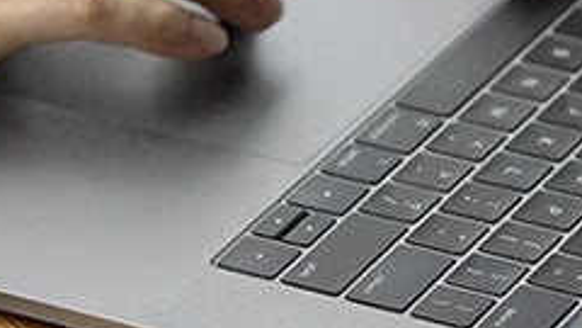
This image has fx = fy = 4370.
distance camera the laptop keyboard
(Unit: meters) Format: JSON
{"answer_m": 1.34}
I want to know how far the keyboard key at pixel (493,42) is from the camera. (Unit: meters) Format: JSON
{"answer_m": 1.41}
What's the distance to the shift key at pixel (345,253) from the camera position, in meters? Format: JSON
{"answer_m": 1.29}
Estimate how far from the lens the laptop trackpad is. (Unit: meters) Format: JSON
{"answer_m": 1.42}
